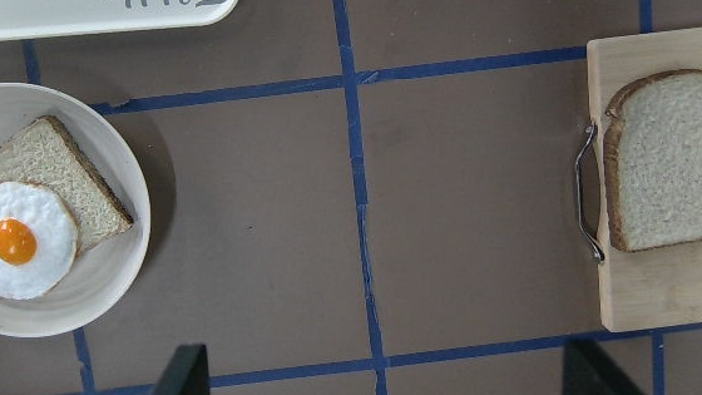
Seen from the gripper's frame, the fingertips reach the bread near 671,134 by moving 9.5 in right, 1.3 in up and 11.4 in forward.
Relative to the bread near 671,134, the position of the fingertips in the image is lower.
